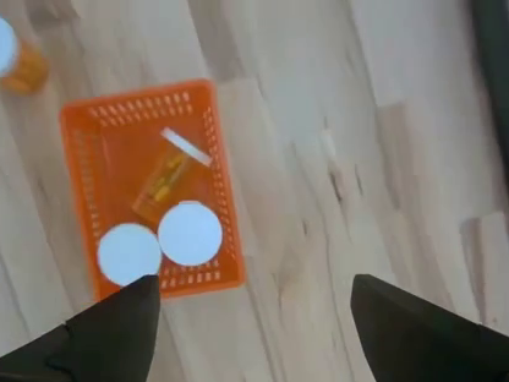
### How far forward, along the gripper's axis, is the basket at (147, 194) from the tips of the jaws in m?
0.232 m

### Could you work out how far sideways the hand needs to shift to line up with the basket at (147, 194) in m?
0.071 m left

